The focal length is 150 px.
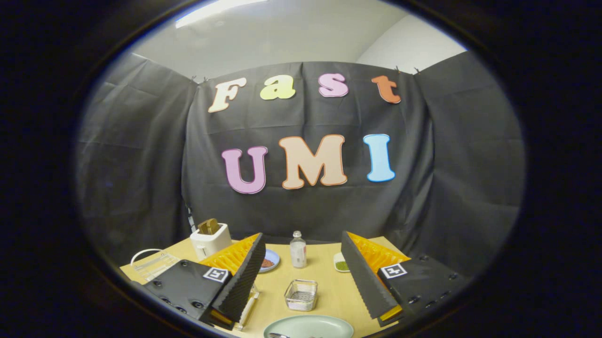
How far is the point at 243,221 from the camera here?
868 mm

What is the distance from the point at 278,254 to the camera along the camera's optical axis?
0.645 meters

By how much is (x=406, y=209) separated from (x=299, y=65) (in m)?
1.355

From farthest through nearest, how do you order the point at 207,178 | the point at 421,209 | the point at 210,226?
the point at 207,178, the point at 421,209, the point at 210,226

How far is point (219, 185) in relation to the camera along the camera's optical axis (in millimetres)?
876

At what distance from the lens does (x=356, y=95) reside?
2.759 ft

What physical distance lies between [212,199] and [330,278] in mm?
863

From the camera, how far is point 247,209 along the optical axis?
2.840 ft

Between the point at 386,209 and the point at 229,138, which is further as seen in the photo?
the point at 229,138

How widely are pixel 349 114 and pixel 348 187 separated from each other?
0.499m

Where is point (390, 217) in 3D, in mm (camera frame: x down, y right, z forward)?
(289, 516, 779)

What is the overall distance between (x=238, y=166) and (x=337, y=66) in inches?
43.13

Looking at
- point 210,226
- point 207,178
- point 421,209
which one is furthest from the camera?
point 207,178

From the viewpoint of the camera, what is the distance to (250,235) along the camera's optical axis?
866mm

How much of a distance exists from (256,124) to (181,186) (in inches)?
30.59

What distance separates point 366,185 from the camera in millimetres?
812

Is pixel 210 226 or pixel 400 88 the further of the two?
pixel 400 88

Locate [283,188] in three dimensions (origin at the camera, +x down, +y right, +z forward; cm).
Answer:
(8.8, -11.0, 85.1)

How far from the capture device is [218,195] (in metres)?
0.876

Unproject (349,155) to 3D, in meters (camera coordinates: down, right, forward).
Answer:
(-0.126, 0.258, 0.833)

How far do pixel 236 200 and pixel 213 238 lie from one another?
39.9cm

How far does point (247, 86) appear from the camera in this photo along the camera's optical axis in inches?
34.91
